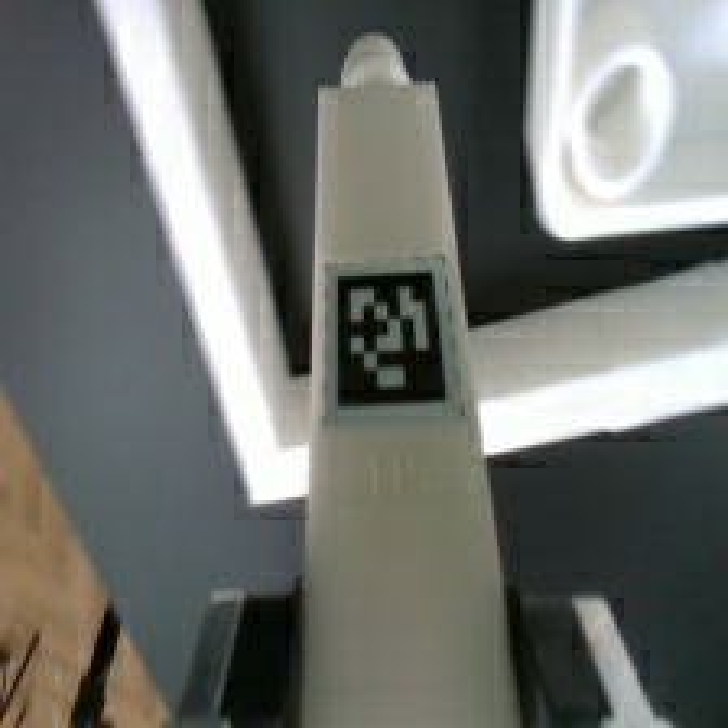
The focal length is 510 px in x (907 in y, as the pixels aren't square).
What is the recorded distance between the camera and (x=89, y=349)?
0.891 feet

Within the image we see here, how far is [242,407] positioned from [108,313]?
81mm

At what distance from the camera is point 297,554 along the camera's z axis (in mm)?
328

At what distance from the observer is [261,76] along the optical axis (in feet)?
0.69

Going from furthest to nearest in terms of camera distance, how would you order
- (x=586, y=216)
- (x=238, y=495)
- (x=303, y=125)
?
(x=238, y=495), (x=303, y=125), (x=586, y=216)

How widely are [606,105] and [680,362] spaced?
7.0 centimetres

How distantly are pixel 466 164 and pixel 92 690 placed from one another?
19.93 inches

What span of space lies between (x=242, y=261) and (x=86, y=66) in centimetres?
7.7

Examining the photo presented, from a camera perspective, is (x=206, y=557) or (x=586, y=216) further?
(x=206, y=557)

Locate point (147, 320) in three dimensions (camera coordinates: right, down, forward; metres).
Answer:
(-0.113, -0.011, 0.262)

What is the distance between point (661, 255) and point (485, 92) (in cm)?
9.3

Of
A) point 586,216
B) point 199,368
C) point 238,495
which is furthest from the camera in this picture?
point 238,495

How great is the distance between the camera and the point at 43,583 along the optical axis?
1.53m

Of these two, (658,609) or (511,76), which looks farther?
(658,609)

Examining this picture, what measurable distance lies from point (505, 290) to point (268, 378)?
0.376ft

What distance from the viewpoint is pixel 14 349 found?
0.28 meters

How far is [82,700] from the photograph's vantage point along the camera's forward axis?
518mm

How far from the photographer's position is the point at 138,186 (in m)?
0.23

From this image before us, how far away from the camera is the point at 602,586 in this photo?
0.32m

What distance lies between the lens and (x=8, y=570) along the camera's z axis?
151.5 cm

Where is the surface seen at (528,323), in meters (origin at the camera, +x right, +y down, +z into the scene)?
(0.076, -0.009, 0.244)

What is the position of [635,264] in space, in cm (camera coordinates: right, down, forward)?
(12.1, -2.4, 23.4)
